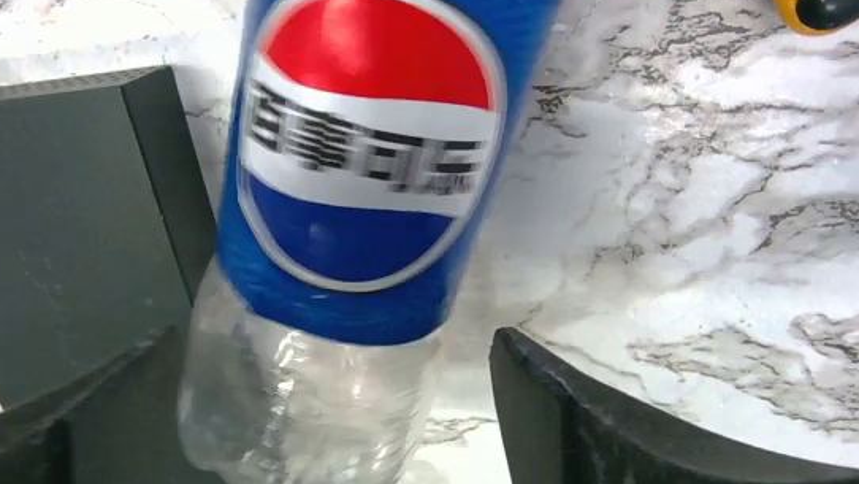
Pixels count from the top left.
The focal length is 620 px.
Question: Someone meant to say 'the right one' of the round-logo Pepsi bottle at (363, 162) and the black slab at (22, 226), as the camera sees them, but said 'the left one' by mistake. Which did they intend, the black slab at (22, 226) or the round-logo Pepsi bottle at (363, 162)? Return JSON.
Answer: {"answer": "the round-logo Pepsi bottle"}

Question: Which way, right or left, would the round-logo Pepsi bottle at (363, 162) travel in the picture if someone kicked it straight at the black slab at (22, 226)? Return JSON.
Answer: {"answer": "left"}

Question: To touch the round-logo Pepsi bottle at (363, 162), would the camera have to travel farther than the black slab at (22, 226) is from it? Return JSON.
Answer: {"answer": "no"}

